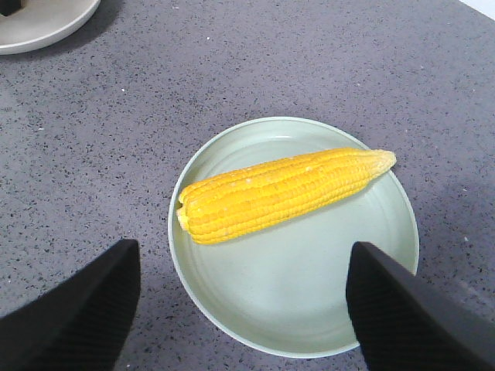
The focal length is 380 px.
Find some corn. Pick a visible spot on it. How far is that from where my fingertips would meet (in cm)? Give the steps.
Where the fingertips would meet: at (246, 267), depth ≈ 12.0 cm
Corn: at (229, 205), depth ≈ 27.3 cm
Forward = object depth − fingertip depth = 27.3 − 12.0 = 15.3 cm
Right of the fingertips ≈ -1.2 cm
Down from the fingertips ≈ -0.6 cm
Total distance = √(forward² + right² + down²) = √(15.3² + (-1.2)² + (-0.6)²) = 15.4 cm
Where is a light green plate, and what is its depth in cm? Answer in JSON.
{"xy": [268, 285], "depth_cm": 28.8}
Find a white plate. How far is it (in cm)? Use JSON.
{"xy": [43, 22], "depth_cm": 39.1}
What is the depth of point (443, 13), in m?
0.469
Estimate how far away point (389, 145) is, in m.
0.367
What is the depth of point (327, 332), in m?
0.268
